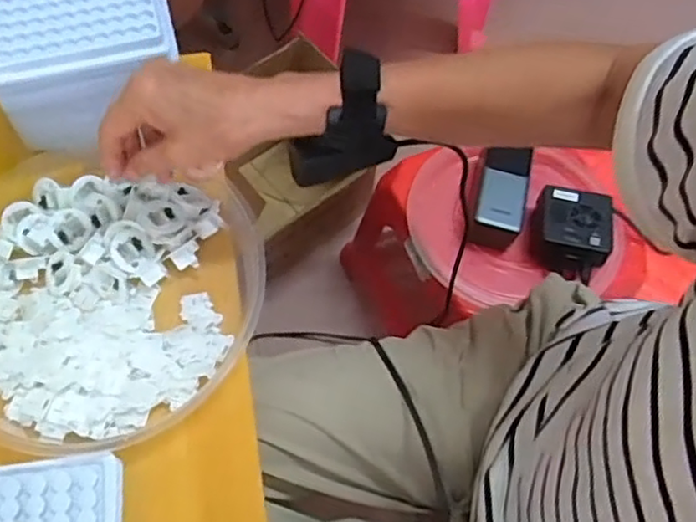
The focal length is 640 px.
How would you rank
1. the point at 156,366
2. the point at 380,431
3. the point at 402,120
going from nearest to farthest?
the point at 402,120, the point at 156,366, the point at 380,431

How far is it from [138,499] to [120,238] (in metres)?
0.179

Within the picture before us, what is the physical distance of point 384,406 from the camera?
19.25 inches

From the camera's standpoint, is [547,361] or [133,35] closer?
[133,35]

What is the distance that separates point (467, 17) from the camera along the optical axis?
4.000ft

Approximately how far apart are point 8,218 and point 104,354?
0.135 m

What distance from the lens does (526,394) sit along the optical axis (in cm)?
47.5

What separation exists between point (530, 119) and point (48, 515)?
0.371m

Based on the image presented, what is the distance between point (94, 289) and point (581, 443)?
0.332 m

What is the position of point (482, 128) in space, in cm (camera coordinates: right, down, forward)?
(7.9, -8.2, 39.7)

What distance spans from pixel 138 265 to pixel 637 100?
332 millimetres

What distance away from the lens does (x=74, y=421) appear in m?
0.410

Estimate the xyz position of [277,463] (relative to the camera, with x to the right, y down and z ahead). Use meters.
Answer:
(-0.054, 0.143, 0.471)

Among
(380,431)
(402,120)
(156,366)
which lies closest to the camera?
(402,120)

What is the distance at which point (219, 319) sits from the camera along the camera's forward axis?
46.0 cm

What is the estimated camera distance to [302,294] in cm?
103.7

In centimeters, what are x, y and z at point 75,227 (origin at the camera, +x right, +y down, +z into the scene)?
(-21.4, -2.7, 47.5)

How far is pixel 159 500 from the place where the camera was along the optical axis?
1.346ft

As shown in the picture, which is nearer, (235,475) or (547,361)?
(235,475)

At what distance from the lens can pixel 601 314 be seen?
50.9 cm

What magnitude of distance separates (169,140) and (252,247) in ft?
0.365

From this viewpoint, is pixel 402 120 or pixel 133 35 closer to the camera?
pixel 402 120

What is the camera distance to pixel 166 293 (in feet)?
1.533
